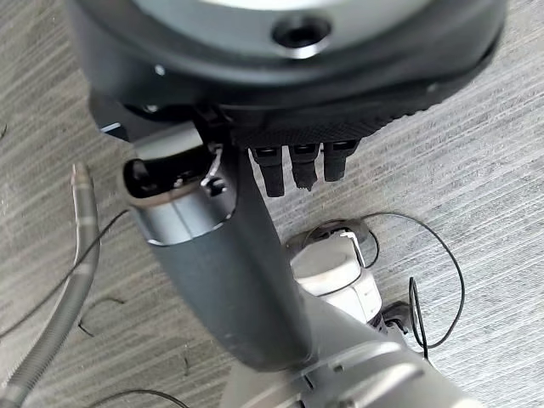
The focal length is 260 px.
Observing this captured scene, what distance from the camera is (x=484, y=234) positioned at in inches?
22.13

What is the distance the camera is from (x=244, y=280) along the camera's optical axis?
80 mm

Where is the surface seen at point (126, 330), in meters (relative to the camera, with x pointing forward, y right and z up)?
(0.682, -0.383, -0.312)

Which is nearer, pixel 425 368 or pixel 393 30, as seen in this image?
pixel 393 30

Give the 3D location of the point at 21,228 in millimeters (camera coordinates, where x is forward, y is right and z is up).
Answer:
(699, -680, -43)

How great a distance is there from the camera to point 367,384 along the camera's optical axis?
5.03 inches

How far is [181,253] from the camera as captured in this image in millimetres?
70

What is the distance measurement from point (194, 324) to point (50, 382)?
469 mm

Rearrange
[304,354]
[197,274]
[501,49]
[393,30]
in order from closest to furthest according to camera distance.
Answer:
1. [393,30]
2. [197,274]
3. [304,354]
4. [501,49]

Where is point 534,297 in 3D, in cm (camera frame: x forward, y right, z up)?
(55.5, 57.6, -18.5)

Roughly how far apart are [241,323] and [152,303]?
2.241 ft

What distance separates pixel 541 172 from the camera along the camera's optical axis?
53.7 centimetres

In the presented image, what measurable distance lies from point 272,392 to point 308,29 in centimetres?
15.4

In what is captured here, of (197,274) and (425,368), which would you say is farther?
(425,368)

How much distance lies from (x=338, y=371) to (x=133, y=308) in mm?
692

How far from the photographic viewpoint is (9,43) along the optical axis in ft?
2.251

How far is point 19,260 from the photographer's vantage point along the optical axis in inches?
27.68

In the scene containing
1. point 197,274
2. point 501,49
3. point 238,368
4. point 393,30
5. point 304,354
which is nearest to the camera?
point 393,30

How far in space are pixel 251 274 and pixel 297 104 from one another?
0.050 metres

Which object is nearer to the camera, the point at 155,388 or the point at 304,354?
the point at 304,354

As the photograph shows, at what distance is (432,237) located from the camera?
57.4cm

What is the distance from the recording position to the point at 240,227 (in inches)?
2.82

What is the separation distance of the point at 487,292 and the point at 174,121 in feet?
2.429
